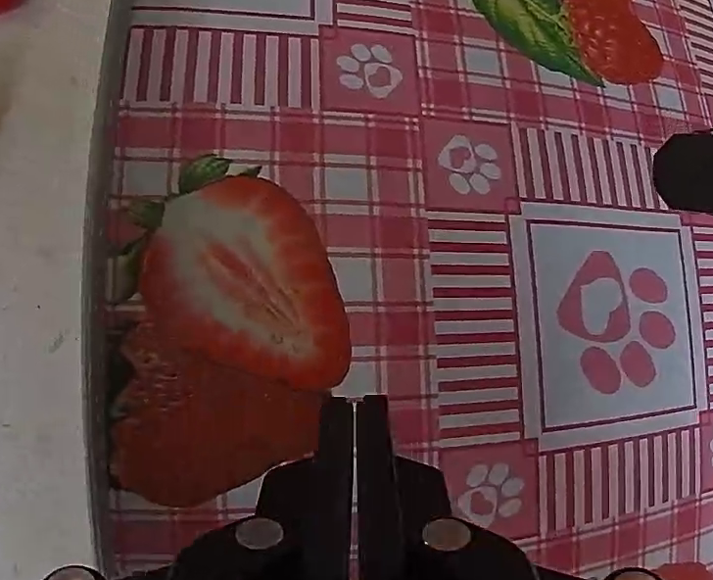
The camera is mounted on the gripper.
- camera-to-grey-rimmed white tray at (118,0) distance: 0.125 meters.
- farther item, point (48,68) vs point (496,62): Point (496,62).
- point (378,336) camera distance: 0.158 meters.
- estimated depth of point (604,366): 0.174 meters.
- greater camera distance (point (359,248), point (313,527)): Point (359,248).
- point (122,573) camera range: 0.132 meters.
